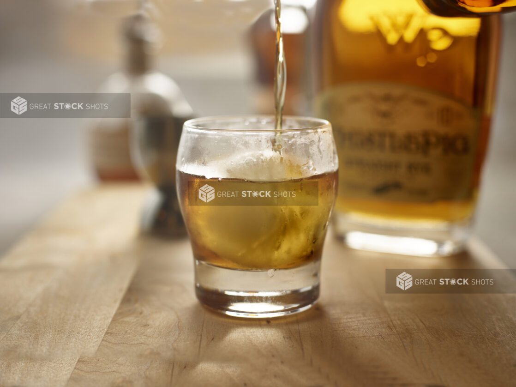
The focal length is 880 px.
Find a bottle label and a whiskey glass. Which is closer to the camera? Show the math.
Bottle label: pixel (401, 142), depth: about 48.9 cm
Whiskey glass: pixel (256, 210), depth: about 39.6 cm
Comparison: 39.6 < 48.9
Answer: whiskey glass
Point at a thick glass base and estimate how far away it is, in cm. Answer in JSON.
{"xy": [402, 236], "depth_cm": 50.2}
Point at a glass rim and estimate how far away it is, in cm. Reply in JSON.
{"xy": [256, 117], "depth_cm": 43.9}
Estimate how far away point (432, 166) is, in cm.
48.6
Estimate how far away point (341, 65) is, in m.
0.503
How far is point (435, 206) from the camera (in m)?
0.494
